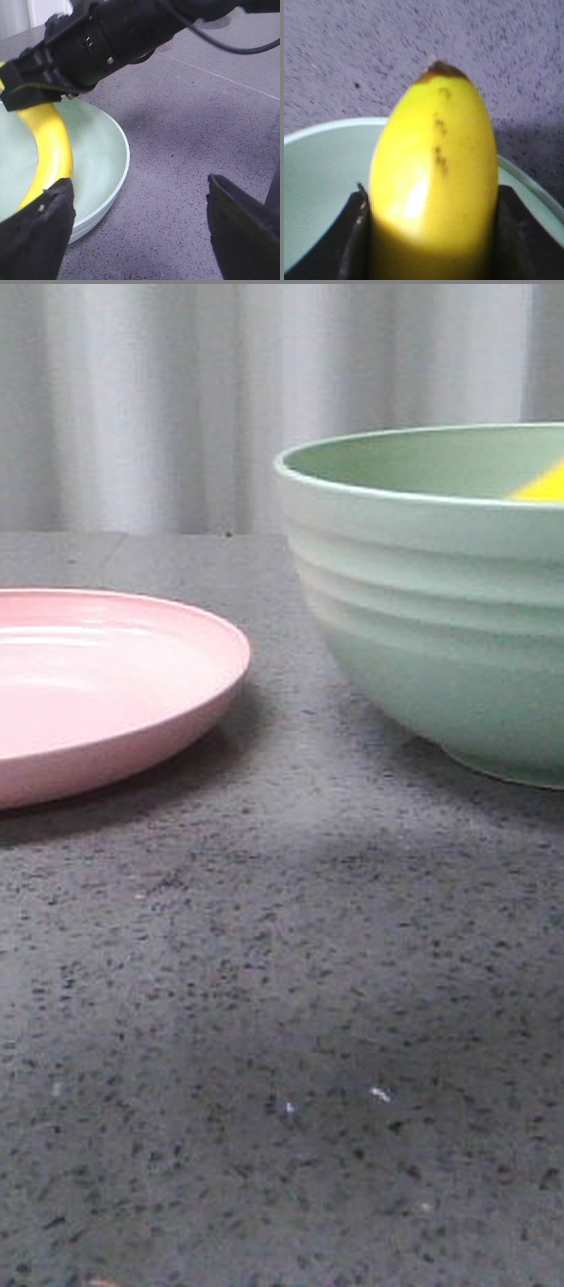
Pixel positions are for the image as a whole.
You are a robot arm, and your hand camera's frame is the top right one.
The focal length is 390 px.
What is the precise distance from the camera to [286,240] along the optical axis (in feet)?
0.686

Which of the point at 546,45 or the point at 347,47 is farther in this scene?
the point at 347,47

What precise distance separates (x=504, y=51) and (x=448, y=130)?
190mm

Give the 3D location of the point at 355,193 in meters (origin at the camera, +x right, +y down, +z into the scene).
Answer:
(-0.018, 0.014, 0.106)

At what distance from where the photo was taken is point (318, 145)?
178mm

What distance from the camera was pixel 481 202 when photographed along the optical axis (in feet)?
0.308

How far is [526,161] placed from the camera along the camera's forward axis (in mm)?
237

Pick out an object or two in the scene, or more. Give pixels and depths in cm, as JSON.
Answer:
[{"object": "banana", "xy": [433, 168], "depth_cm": 9.0}]

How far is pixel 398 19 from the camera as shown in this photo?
30.7 centimetres

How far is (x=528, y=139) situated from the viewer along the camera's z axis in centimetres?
24.2

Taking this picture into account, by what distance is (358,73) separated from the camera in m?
0.301

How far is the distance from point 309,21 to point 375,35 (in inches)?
2.90

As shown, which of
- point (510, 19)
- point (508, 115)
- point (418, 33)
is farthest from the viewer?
point (418, 33)

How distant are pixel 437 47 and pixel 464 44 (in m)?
0.020

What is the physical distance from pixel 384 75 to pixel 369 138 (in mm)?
130

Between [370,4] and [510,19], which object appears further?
[370,4]

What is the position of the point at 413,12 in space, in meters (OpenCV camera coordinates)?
(-0.008, -0.102, 0.305)

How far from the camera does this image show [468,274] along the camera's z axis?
7.5 cm
